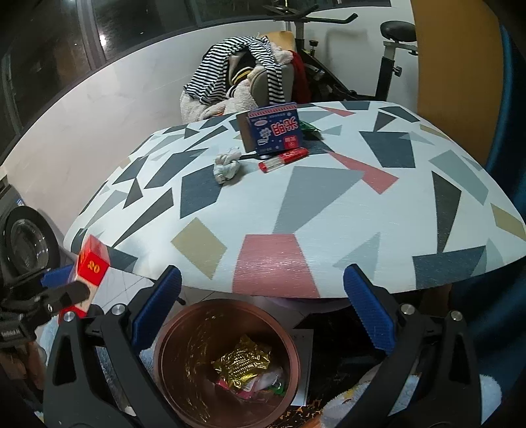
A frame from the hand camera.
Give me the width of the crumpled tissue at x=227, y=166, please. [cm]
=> 4.5 centimeters or so.
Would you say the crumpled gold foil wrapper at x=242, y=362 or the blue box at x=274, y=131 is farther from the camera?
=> The crumpled gold foil wrapper lies farther out.
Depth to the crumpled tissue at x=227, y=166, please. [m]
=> Roughly 0.302 meters.
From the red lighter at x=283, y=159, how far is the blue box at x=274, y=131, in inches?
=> My estimate is 2.2 inches.
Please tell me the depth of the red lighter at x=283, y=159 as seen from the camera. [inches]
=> It's about 12.4 inches away.
